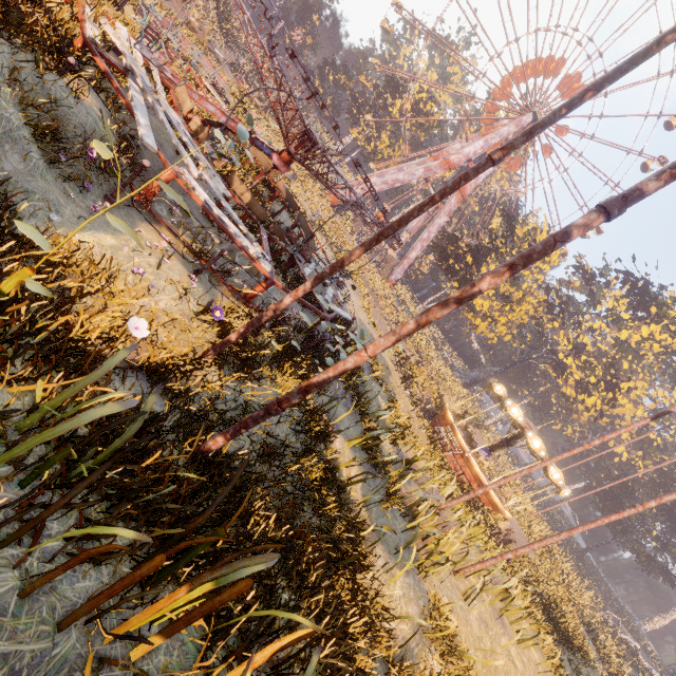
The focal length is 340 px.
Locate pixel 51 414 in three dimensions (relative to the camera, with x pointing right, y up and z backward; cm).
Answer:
(-228, -61, -269)

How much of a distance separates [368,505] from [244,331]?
18.7 ft

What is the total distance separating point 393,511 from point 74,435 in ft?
29.7

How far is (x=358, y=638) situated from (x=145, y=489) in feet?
17.1

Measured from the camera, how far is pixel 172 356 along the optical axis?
5660mm

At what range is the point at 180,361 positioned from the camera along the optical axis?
17.4 feet

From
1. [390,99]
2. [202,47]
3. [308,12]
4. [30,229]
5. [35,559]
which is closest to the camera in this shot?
[35,559]

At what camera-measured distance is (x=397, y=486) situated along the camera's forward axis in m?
10.1

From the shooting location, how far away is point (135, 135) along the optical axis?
776cm

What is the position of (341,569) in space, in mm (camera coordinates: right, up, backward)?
(70, -4392, -6402)

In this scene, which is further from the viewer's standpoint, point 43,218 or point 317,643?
point 43,218

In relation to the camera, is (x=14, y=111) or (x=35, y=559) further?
(x=14, y=111)

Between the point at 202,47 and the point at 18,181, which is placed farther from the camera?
the point at 202,47

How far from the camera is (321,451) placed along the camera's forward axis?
25.3 feet

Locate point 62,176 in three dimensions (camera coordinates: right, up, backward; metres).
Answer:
(-4.91, 2.87, -6.03)

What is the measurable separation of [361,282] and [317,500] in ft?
73.7

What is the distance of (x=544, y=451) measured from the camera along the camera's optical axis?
1862 centimetres

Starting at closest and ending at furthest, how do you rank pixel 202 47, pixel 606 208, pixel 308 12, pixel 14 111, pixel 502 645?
pixel 606 208 → pixel 14 111 → pixel 502 645 → pixel 202 47 → pixel 308 12

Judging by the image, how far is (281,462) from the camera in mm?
6930

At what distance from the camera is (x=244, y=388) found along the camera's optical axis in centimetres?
682

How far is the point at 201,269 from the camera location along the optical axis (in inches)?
283

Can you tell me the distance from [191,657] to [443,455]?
18.1 metres

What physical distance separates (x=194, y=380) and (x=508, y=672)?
11.5m
